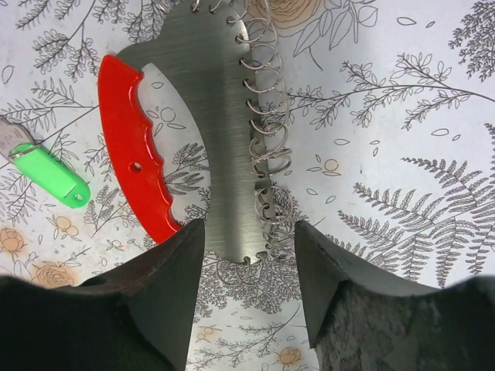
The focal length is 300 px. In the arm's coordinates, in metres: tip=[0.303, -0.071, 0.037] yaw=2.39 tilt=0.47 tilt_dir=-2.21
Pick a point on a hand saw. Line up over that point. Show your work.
Hand saw: pixel (196, 52)
Going straight down, the gripper lands at: (252, 197)
Gap right in the image ≈ -0.027 m
Gap up in the image ≈ 0.080 m
Image right, in the arm's axes = (cos(yaw), sin(yaw)) = (cos(2.39), sin(2.39)) = (-0.731, 0.683)
Image up, in the arm's axes = (-sin(yaw), cos(yaw)) = (-0.683, -0.731)
Move = gap right × image right + gap up × image up = -0.027 × (-0.731, 0.683) + 0.080 × (-0.683, -0.731) = (-0.035, -0.077) m
Target = tip + move = (0.303, -0.071) + (-0.035, -0.077) = (0.268, -0.148) m
Distance to move = √((-0.035)² + (-0.077)²) = 0.085 m
Lined up to begin with (within 0.02 m)? 0.085 ≥ 0.02, so no
